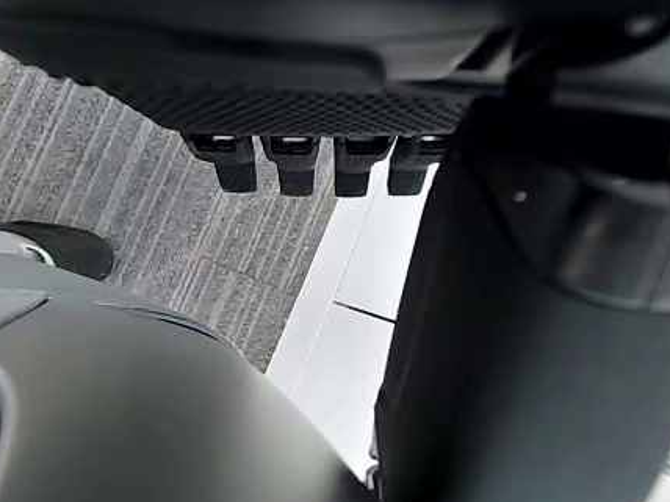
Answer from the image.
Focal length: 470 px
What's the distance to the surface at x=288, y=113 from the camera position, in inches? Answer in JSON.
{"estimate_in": 3.2}
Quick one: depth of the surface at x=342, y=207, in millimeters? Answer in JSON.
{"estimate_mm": 664}
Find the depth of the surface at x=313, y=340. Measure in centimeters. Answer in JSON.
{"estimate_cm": 58.9}
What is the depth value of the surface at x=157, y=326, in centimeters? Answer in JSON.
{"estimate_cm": 8.2}
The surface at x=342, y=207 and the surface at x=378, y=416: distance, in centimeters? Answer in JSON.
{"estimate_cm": 60.6}
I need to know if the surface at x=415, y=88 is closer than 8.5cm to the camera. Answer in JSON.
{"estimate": true}
